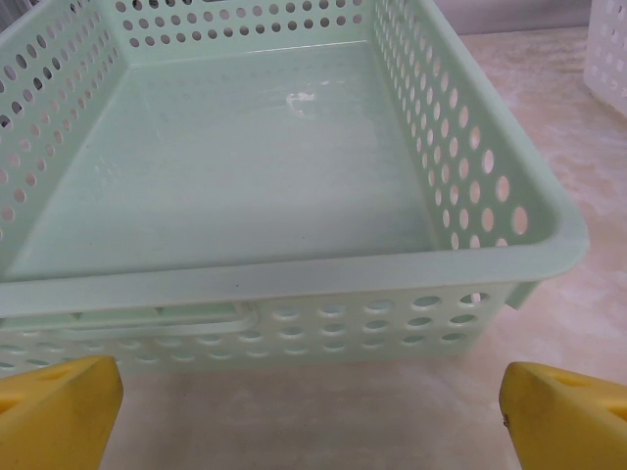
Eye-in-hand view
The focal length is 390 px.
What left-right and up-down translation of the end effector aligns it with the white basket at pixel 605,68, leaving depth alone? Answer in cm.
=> Move 19.8 centimetres to the right and 6.2 centimetres up to align with the white basket at pixel 605,68.
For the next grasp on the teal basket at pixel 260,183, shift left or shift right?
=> Left for the teal basket at pixel 260,183.
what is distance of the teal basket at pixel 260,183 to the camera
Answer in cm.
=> That's 24.2 centimetres.
